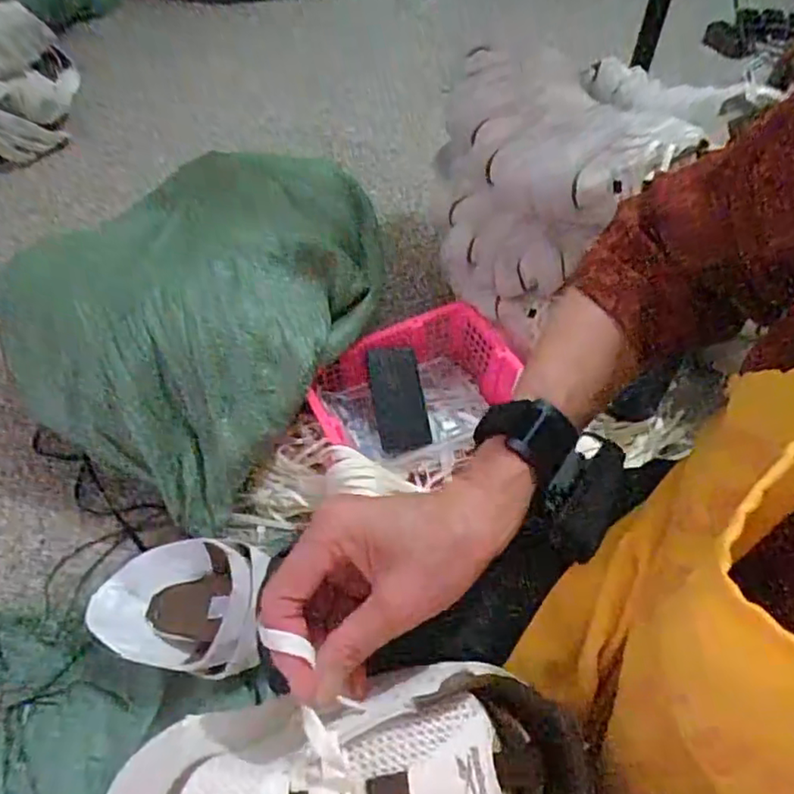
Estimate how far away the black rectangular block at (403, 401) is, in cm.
103.3
